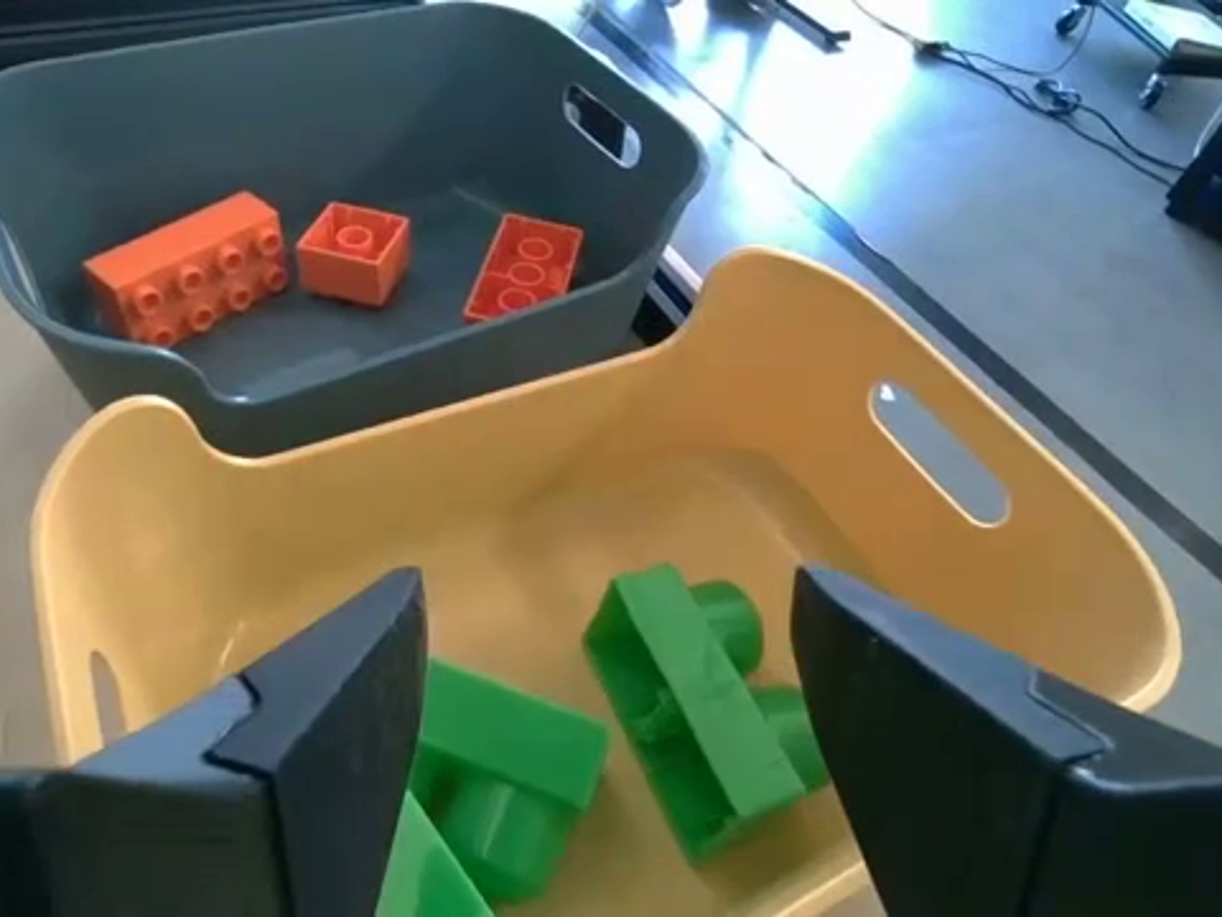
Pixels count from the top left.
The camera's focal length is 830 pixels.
(1) Quick question, how long is the red-orange block near column 182, row 278, in m?
Solution: about 0.065 m
(2) open gripper how much for the red-orange block near column 182, row 278, in m?
Solution: about 0.035 m
(3) What is the direct line distance between the red-orange block near column 182, row 278 and the smooth yellow bin near column 703, row 457, in m?
Solution: about 0.182 m
(4) Of the red-orange block near column 182, row 278 and the bright green block near column 510, row 750, which has the smaller depth?
Solution: the bright green block
